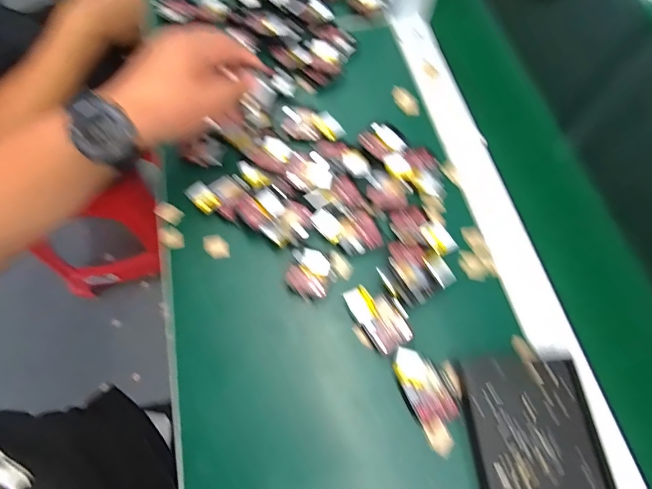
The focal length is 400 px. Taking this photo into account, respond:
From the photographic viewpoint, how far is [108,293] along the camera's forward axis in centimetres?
109.1

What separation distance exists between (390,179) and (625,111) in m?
0.653

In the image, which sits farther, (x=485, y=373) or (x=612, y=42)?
(x=612, y=42)

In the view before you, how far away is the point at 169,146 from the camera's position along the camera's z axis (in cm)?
39.6

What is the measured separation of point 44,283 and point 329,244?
99.9 cm

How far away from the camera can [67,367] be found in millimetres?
1029

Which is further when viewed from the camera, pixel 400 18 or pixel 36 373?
pixel 36 373

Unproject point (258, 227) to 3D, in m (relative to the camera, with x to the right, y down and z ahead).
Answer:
(-0.061, -0.016, 0.365)

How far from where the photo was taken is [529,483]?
0.944 feet

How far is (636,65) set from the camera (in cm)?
69.7

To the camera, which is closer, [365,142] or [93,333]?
[365,142]

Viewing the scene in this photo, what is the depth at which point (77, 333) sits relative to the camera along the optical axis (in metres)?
1.055

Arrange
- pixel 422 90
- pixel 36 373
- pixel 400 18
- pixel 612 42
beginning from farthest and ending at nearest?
pixel 36 373
pixel 612 42
pixel 400 18
pixel 422 90

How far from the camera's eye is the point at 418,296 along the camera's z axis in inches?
13.55

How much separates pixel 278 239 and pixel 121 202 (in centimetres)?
61.1

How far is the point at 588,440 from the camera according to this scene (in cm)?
30.0

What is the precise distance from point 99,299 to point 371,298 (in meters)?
0.993

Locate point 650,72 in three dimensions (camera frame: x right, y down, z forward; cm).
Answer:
(56.5, -30.1, 69.4)

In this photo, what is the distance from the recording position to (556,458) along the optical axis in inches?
11.60

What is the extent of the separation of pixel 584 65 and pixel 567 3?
0.687 metres

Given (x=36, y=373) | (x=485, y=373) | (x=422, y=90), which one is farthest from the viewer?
(x=36, y=373)

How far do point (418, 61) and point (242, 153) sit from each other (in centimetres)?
24.6

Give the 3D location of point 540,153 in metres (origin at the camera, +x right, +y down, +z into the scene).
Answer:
(0.429, -0.183, 0.798)
